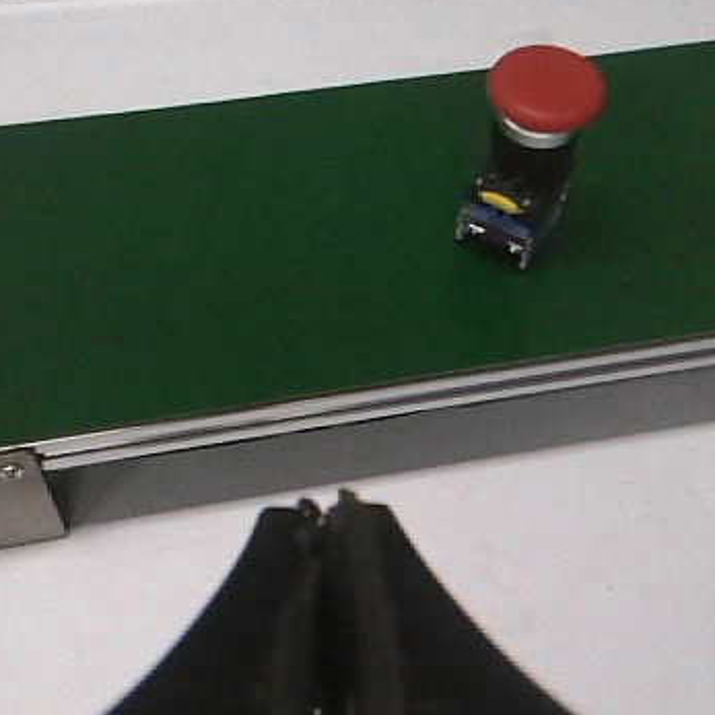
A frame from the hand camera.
1. What does the red button measure across? Measure in inches.
1.5in, roughly.
